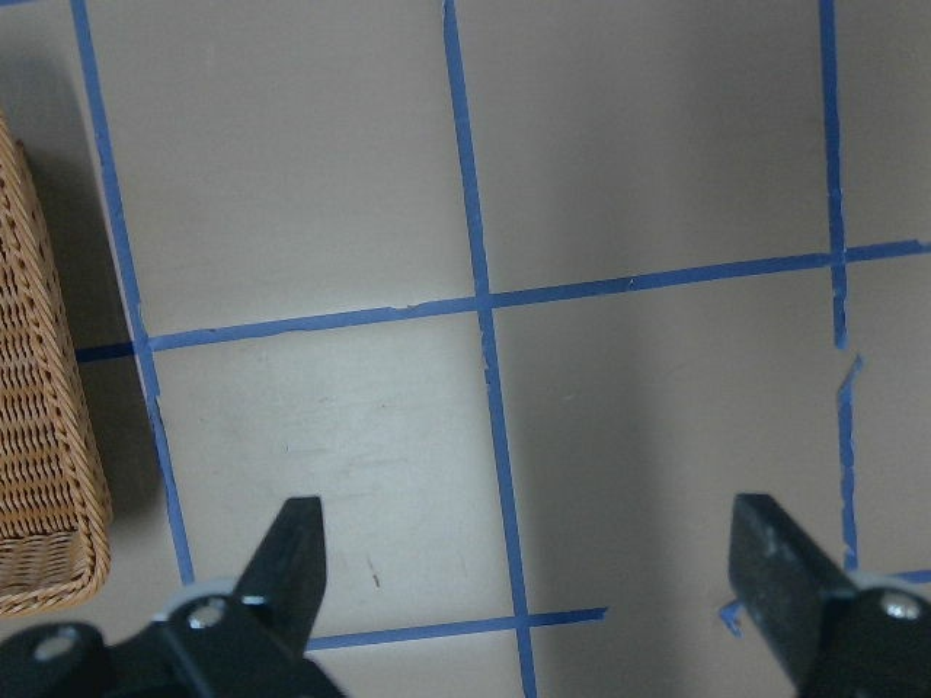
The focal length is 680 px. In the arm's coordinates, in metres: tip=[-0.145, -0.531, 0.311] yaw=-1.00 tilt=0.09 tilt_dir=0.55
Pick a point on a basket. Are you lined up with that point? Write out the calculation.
Basket: at (56, 515)
Going straight down, the gripper lands at: (504, 348)
Offset right in the image ~ -0.312 m
Offset up in the image ~ -0.111 m
Image right, in the arm's axes = (cos(yaw), sin(yaw)) = (cos(-1.00), sin(-1.00)) = (0.540, -0.841)
Image up, in the arm's axes = (-sin(yaw), cos(yaw)) = (0.841, 0.540)
Move = offset right * image right + offset up * image up = -0.312 * (0.540, -0.841) + (-0.111) * (0.841, 0.540) = (-0.262, 0.202) m
Target = tip + move = (-0.145, -0.531) + (-0.262, 0.202) = (-0.407, -0.329) m
Distance to move = sqrt((-0.262)**2 + 0.202**2) = 0.331 m
Lined up (within 0.02 m)? 0.331 >= 0.02, so no
